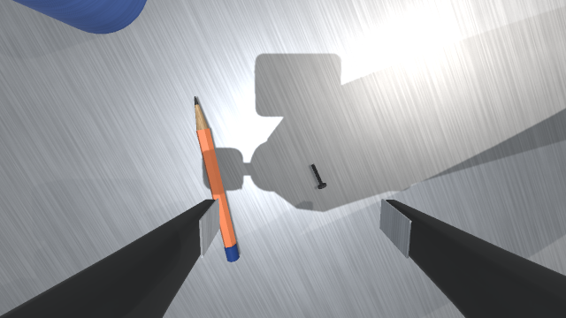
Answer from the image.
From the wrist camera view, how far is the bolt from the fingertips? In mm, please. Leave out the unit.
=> 64
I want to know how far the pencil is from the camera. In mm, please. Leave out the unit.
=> 196
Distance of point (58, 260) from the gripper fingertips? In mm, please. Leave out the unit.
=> 220
